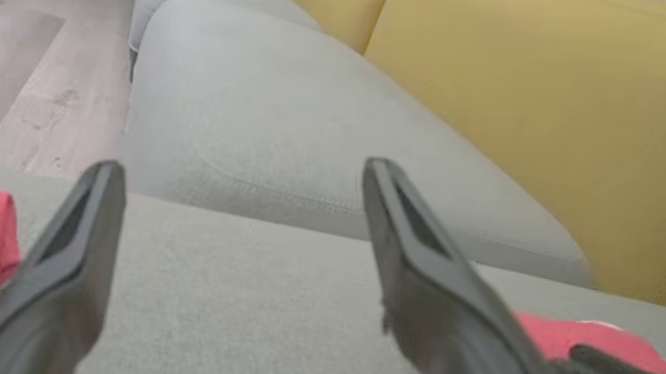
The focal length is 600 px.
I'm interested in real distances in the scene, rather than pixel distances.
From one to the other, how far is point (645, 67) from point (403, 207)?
90.5 cm

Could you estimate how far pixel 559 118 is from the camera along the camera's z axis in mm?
995

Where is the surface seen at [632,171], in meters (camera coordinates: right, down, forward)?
(0.391, -0.023, 0.860)

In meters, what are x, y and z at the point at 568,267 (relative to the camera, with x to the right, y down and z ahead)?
(0.288, 0.098, 0.810)

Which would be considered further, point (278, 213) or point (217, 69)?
point (217, 69)

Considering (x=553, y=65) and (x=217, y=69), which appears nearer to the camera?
(x=217, y=69)

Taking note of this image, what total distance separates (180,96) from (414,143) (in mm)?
331

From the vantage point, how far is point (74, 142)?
49.54 inches

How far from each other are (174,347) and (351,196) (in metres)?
0.409

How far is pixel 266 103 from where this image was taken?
79.0cm

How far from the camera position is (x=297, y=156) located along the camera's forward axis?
68.3 cm

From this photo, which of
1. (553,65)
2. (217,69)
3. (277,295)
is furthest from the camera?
(553,65)

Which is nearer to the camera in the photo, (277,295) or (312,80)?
(277,295)

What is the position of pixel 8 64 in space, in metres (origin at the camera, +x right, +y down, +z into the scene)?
(-0.871, -0.326, 1.494)

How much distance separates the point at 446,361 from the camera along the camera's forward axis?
3.23 inches

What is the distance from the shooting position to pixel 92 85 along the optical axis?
1.595 metres

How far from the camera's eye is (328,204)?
2.164 ft

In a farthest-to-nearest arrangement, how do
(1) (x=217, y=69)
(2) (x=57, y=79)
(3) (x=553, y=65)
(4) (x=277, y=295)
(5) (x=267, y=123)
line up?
(2) (x=57, y=79), (3) (x=553, y=65), (1) (x=217, y=69), (5) (x=267, y=123), (4) (x=277, y=295)

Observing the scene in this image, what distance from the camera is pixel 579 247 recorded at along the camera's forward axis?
857 millimetres

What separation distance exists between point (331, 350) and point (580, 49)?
829mm

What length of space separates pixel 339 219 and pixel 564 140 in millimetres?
476

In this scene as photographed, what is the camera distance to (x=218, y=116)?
719 mm

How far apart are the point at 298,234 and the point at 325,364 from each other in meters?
0.151
